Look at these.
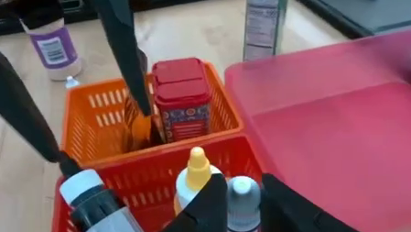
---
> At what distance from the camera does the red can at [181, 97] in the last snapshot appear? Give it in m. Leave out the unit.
0.241
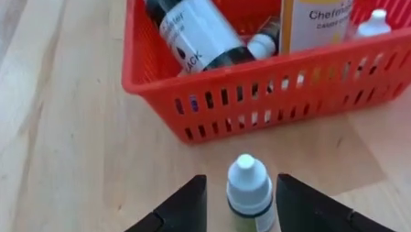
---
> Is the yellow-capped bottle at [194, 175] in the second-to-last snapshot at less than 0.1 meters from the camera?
No
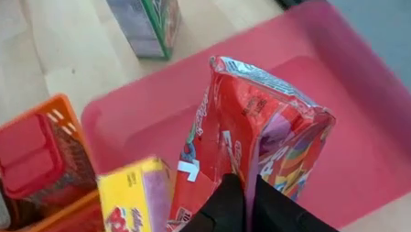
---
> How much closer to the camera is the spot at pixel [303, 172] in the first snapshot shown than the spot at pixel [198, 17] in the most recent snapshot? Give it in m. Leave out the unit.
0.101
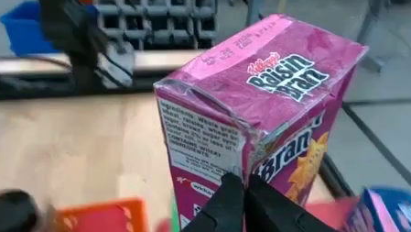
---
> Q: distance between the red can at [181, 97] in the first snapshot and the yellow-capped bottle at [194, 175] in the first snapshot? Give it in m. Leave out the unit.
0.103
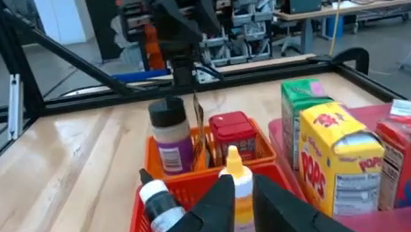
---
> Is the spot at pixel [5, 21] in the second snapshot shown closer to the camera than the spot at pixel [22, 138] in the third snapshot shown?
No
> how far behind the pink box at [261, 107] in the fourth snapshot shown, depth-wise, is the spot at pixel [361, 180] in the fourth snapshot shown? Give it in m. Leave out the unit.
1.400
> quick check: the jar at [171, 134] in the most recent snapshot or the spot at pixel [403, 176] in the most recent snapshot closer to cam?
spot at pixel [403, 176] in the most recent snapshot
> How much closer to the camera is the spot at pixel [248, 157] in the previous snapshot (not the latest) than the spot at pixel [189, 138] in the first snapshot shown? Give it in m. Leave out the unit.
0.169
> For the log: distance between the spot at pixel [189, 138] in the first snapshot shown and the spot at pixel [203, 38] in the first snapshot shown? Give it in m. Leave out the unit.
0.266
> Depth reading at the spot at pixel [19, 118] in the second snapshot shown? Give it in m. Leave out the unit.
0.211
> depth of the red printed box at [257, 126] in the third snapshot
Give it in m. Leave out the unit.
0.091
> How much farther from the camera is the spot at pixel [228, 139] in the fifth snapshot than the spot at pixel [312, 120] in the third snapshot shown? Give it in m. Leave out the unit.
0.232
